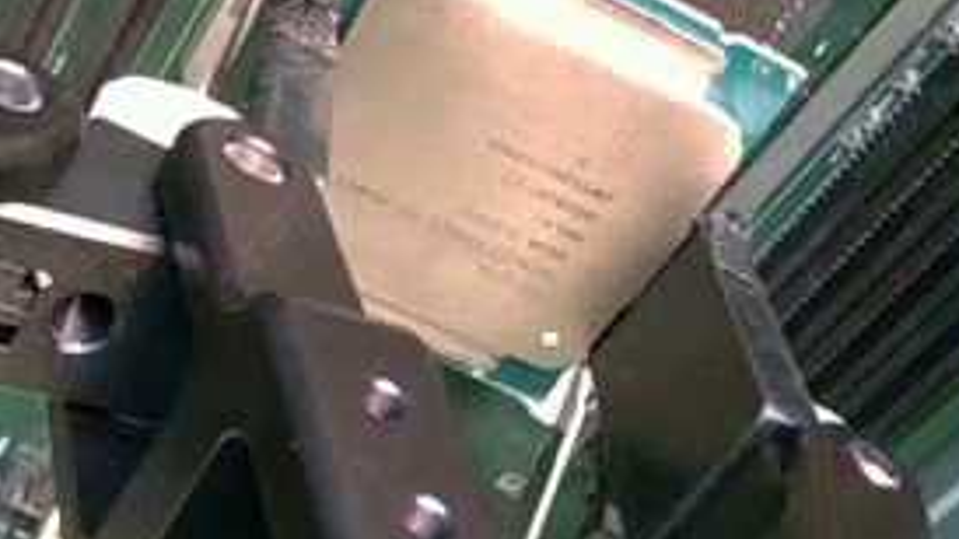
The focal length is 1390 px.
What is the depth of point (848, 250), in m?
0.190
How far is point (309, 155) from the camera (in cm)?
12.1
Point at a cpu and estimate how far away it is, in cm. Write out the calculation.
Location: (540, 134)
Endpoints: (340, 59), (680, 240)
Span in the image = √((680 − 340)² + (240 − 59)²) = 385 px
Real span ≈ 4.2 cm
Distance = focal length × real span ÷ span in the image = 1390 × 4.2 ÷ 385 = 15.2 cm
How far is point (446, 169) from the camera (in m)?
0.146
